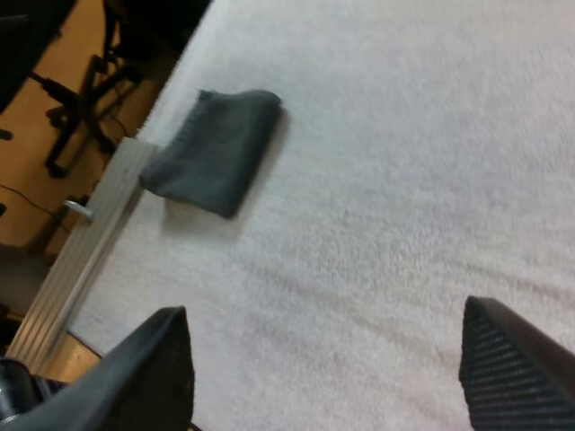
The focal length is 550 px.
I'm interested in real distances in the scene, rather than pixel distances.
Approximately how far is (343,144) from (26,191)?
2.62 m

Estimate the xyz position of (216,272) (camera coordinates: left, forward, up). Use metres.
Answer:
(0.081, 0.568, -0.051)

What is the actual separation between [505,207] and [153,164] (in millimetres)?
375

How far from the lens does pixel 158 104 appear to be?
2.513 feet

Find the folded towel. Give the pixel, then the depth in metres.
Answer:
(216, 150), 0.599 metres

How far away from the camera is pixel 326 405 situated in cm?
43.6

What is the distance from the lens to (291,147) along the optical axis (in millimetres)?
579

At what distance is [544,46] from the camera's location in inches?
17.95

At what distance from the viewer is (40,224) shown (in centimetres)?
251.6

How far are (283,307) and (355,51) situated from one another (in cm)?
28.4

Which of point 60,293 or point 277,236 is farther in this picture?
point 60,293

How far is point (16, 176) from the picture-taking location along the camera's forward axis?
281.4 cm

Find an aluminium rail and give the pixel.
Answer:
(84, 265)

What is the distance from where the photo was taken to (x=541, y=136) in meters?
0.42

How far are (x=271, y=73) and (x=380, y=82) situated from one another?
15.8 cm

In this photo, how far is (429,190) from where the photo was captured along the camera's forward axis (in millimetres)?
461

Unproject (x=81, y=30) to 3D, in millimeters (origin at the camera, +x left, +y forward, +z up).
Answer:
(1113, 2887, 1011)

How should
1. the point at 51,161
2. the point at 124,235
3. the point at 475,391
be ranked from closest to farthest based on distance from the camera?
the point at 475,391 < the point at 124,235 < the point at 51,161

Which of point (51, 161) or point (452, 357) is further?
point (51, 161)
